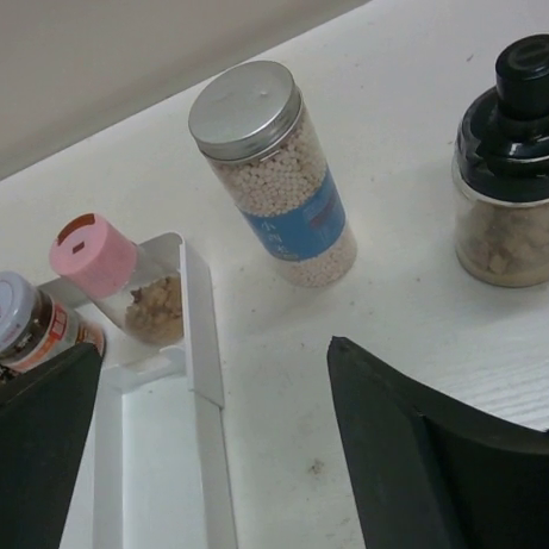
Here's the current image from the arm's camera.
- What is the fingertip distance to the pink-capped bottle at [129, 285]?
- 7 in
